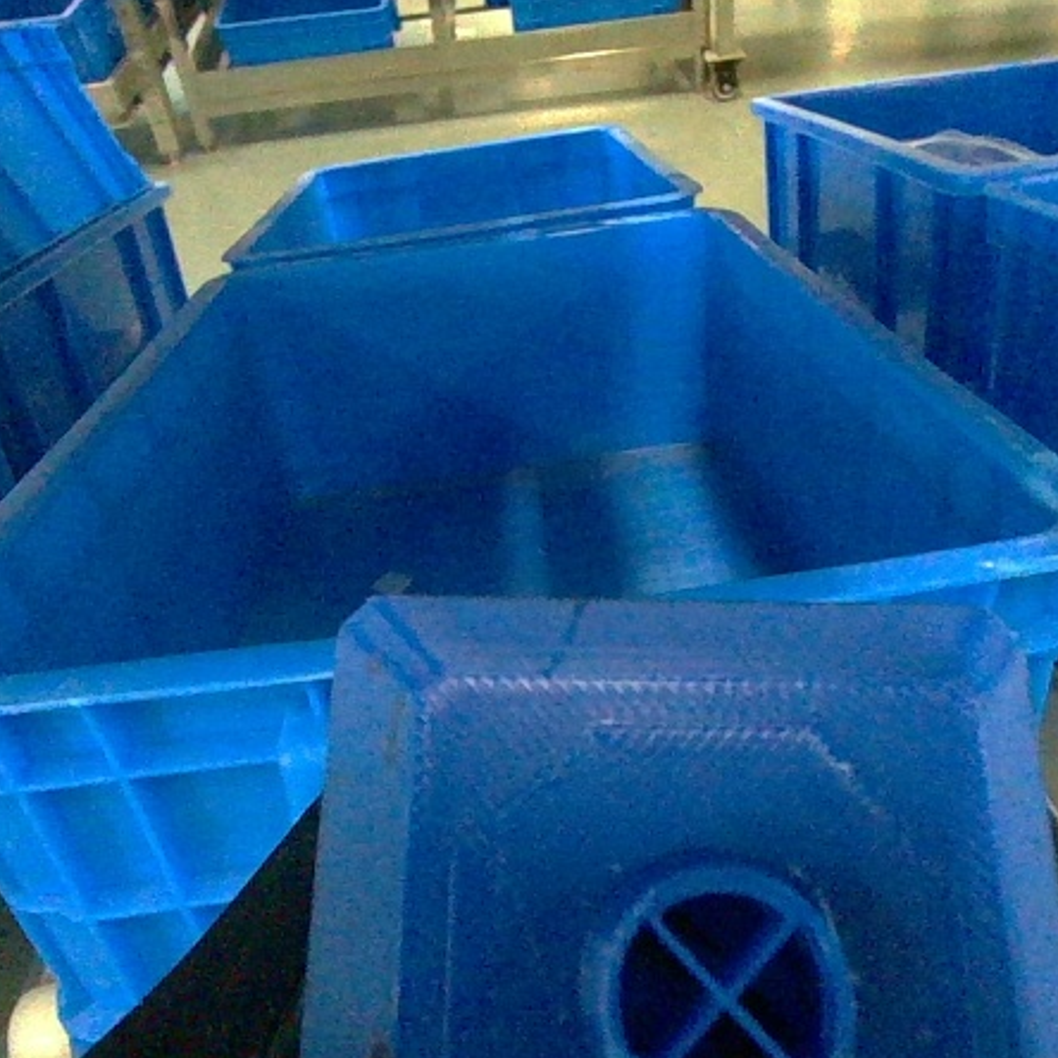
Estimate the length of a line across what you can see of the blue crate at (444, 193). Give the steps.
Physical size ≈ 32.4 cm
Edges: (262, 218), (661, 164)
Size in pixels = sqrt((661 - 262)^2 + (218 - 164)^2) = 403 px
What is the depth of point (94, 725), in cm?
22.1
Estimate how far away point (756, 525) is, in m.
0.55
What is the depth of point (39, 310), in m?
0.68
